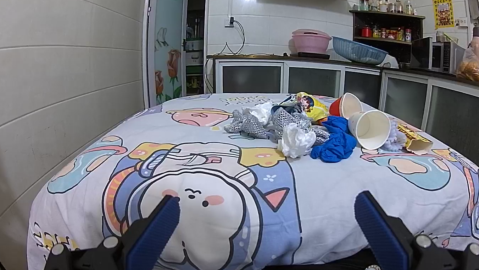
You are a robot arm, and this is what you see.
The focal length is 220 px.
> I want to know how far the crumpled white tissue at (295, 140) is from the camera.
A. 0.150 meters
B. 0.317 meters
B
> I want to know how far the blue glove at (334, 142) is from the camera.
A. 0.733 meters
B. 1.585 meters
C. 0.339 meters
C
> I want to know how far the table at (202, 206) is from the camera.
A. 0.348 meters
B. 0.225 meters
B
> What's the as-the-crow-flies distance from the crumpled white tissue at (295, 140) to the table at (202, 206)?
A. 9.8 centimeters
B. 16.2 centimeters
B
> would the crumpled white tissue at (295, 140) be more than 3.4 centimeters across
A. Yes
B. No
A
